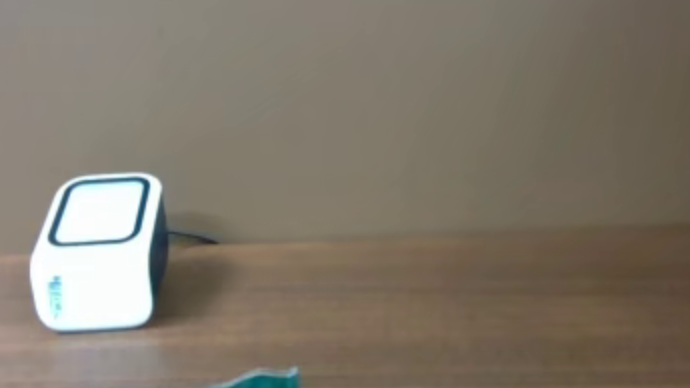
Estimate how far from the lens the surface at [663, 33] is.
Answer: ~0.574 metres.
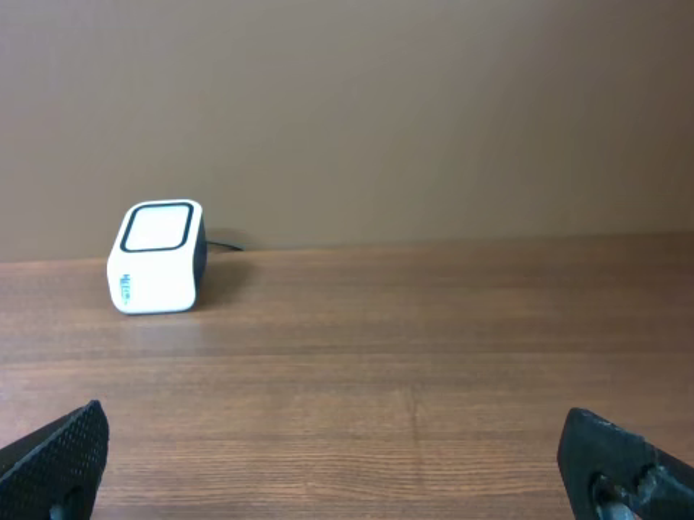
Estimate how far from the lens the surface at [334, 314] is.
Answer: ~0.481 metres.
